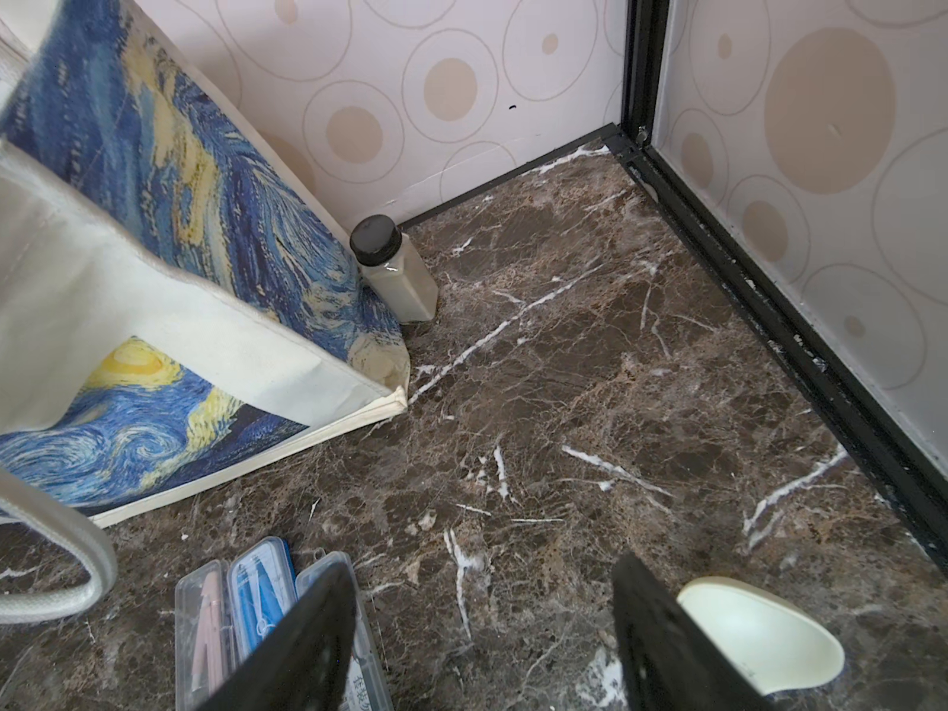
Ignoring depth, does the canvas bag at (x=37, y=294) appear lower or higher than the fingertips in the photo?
Higher

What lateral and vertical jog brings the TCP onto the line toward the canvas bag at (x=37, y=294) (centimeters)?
Left by 17.0 cm, then up by 3.9 cm

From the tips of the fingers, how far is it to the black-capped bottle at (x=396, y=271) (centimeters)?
28.1 cm

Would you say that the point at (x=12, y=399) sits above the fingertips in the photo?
Yes

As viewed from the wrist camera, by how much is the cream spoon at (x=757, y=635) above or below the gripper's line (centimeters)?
Down by 14.3 cm

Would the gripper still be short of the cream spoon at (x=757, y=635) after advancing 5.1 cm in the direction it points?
Yes

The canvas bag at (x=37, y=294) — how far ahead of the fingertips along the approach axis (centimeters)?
8.0 cm

